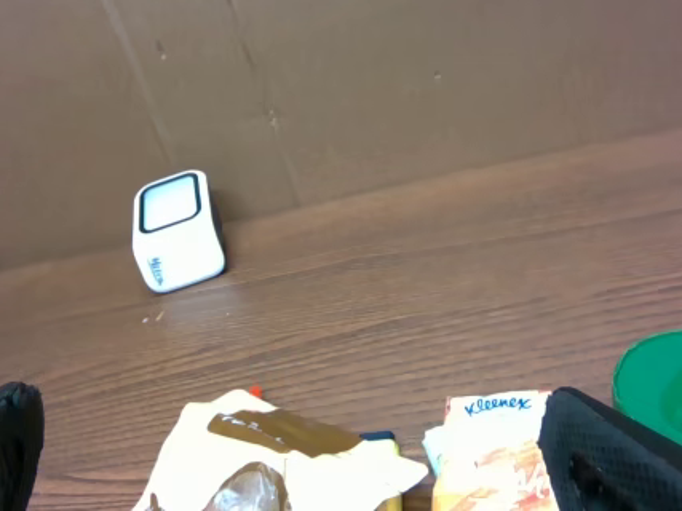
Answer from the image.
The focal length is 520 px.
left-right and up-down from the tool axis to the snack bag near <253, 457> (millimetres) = 22 left, 147 down
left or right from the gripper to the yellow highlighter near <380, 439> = right
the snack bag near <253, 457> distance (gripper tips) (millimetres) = 190
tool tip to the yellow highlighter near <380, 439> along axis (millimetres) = 150
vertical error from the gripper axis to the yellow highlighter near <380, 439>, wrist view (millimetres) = 170 down
